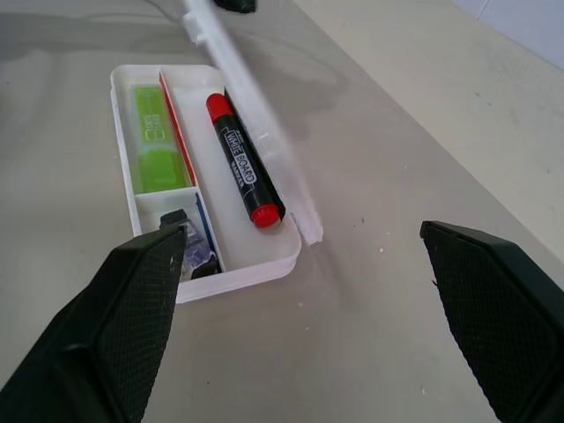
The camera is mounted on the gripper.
In camera coordinates, the green marker at pixel column 156, row 137 has a depth of 236 mm.
From where the picture was taken, the red marker at pixel column 242, row 173 is about 227 mm away.
Of the spot at column 556, row 53 and the spot at column 106, row 282, the lower depth value goes to the spot at column 106, row 282.
Out of the spot at column 324, row 133 and the spot at column 491, row 299, the one further from the camera is the spot at column 324, row 133.
The spot at column 253, row 38 has a depth from the camera of 372 mm.
The spot at column 521, row 205 sits 288 mm from the camera.
In this image, the depth of the spot at column 285, row 201 is roughly 231 mm.
